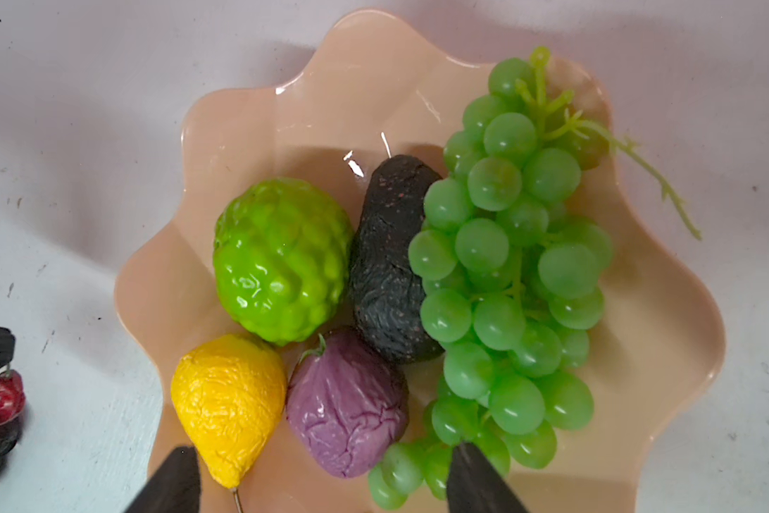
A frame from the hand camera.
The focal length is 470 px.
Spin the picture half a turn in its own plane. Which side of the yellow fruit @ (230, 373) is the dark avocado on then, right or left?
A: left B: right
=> A
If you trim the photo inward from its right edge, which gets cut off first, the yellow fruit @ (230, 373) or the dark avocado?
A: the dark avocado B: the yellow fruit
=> A
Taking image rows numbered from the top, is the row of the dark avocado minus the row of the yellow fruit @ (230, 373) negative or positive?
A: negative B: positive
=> A
